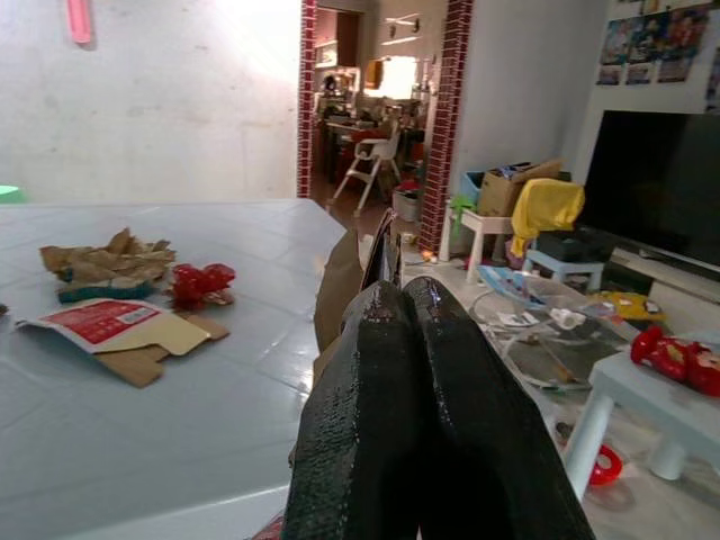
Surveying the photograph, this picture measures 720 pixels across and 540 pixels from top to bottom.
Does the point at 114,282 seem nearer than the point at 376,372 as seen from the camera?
No

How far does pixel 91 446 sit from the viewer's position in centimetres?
30.5

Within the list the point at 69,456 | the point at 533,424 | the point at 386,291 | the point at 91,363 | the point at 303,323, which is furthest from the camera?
the point at 303,323

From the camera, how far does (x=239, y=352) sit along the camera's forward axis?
0.425 metres

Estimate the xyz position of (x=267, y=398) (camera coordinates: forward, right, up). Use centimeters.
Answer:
(36.5, -7.3, -10.5)

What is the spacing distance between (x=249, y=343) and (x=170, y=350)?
0.234 feet

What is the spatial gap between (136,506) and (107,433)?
7.2 centimetres

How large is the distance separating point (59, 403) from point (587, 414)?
37.32 inches

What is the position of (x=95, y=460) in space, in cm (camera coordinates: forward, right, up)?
(29.4, -16.9, -12.4)

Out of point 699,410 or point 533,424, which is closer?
point 533,424

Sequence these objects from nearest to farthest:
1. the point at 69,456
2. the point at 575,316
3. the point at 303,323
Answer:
the point at 69,456 → the point at 303,323 → the point at 575,316

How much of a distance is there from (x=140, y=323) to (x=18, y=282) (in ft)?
0.740

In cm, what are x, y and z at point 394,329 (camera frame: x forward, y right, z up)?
(7.1, 0.6, -1.0)

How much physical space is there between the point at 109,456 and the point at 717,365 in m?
0.983

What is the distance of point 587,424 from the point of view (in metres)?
0.949

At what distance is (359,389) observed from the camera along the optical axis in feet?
0.196

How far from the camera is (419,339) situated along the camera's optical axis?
72mm

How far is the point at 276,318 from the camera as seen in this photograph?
49.2 cm

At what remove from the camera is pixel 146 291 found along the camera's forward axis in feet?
1.694

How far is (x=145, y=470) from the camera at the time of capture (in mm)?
290

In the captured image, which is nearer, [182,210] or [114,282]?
[114,282]

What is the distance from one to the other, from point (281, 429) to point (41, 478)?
0.486 feet

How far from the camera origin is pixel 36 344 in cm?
41.3
